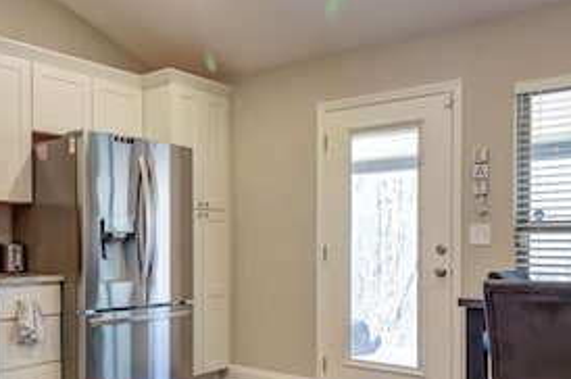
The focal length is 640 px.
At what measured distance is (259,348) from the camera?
4.69m

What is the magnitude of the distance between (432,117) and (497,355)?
2.15 meters

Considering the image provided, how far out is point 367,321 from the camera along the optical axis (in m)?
4.22

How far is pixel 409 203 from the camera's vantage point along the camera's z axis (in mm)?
4105

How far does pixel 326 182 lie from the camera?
444cm

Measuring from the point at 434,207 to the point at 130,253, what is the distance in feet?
6.22

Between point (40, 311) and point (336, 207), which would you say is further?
point (336, 207)

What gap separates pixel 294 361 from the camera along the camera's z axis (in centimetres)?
450

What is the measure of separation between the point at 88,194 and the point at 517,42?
2.60 meters

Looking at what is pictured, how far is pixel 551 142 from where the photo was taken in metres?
3.61

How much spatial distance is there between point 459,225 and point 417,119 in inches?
28.4

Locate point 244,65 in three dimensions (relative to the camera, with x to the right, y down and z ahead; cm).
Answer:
(-31, -90, 481)

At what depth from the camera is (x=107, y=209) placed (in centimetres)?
376

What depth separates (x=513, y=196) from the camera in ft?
12.1

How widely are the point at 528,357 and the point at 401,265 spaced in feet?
6.71

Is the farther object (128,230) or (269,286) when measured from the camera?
(269,286)

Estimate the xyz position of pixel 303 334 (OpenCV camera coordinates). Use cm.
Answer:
(12, 104, 448)

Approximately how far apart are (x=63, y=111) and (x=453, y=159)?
245cm

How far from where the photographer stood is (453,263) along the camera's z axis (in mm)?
3853

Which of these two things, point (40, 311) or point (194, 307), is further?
point (194, 307)

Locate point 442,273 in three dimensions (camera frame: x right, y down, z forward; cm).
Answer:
(96, 53, 390)
